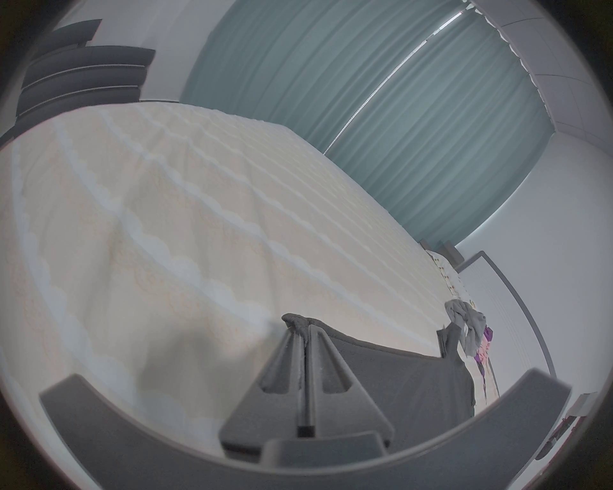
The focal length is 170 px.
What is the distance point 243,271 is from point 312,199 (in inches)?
9.11

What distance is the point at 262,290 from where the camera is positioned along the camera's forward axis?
0.13m

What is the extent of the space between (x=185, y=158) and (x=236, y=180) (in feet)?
0.24

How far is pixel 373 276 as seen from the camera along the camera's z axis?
10.53 inches

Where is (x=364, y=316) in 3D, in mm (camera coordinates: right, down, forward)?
(72, 86, 186)

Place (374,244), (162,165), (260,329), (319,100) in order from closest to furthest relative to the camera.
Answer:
(260,329)
(162,165)
(374,244)
(319,100)

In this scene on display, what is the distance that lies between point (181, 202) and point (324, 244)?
0.18 meters

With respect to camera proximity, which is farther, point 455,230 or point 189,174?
point 455,230

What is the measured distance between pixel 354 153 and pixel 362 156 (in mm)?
69

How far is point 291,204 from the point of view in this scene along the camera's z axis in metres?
0.25

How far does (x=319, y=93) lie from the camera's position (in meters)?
1.01

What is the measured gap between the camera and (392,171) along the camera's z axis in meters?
1.24

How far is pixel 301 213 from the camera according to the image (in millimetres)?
253

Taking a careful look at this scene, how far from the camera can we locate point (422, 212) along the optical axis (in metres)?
1.39

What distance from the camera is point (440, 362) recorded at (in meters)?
0.22

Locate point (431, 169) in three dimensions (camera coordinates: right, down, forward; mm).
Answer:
(1098, -660, 1143)

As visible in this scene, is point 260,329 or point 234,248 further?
point 234,248

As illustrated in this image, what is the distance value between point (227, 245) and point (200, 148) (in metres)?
0.19

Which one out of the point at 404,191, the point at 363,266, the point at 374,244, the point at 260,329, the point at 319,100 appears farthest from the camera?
the point at 404,191

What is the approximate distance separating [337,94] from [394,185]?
0.89 m

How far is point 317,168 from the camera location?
55.5 cm

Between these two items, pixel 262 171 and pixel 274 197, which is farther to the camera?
pixel 262 171

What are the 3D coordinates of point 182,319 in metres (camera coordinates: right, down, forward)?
(-0.072, 0.044, 0.079)
